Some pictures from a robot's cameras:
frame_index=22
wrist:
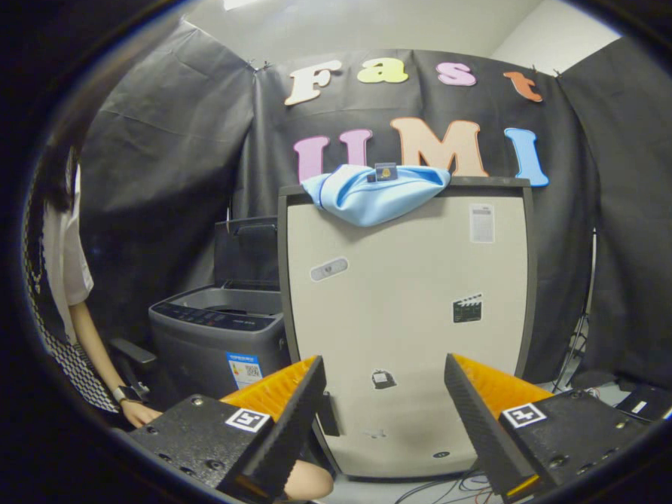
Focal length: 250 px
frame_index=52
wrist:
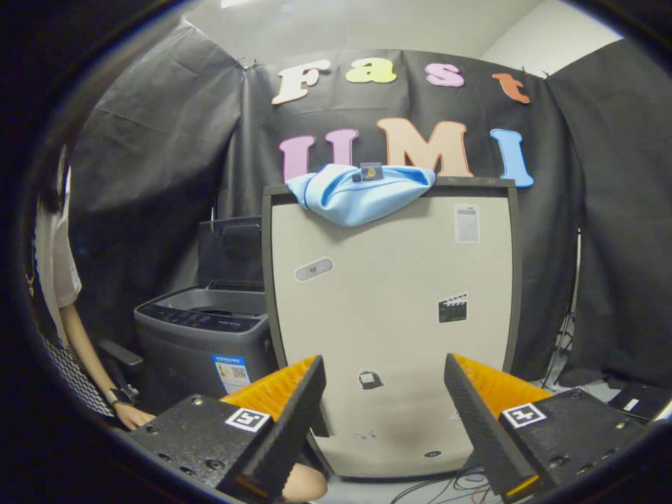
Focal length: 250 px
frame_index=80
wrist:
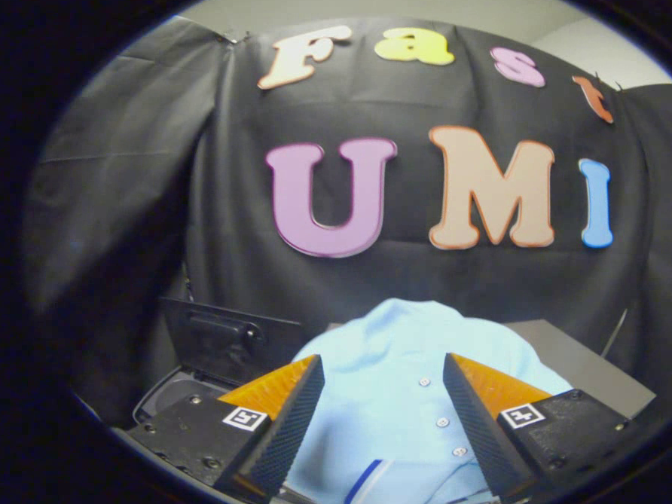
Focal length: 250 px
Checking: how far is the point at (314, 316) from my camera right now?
Approximately 56.6 cm.
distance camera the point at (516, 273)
Approximately 44.0 cm.
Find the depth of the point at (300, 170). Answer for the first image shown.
Approximately 82.9 cm.
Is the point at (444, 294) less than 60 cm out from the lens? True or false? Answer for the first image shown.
True.
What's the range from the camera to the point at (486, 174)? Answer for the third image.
Approximately 40.9 cm.
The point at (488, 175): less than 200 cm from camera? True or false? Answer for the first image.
True.
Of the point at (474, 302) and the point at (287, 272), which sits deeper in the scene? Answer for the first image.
The point at (287, 272).
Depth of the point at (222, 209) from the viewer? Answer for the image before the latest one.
Approximately 85.9 cm.
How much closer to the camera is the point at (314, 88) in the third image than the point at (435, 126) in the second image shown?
23.4 cm.
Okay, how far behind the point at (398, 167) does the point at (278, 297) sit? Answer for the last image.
Approximately 12.5 cm.
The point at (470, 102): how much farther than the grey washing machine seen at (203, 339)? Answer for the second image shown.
Approximately 38.3 cm.
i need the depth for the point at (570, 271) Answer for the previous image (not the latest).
Approximately 62.6 cm.
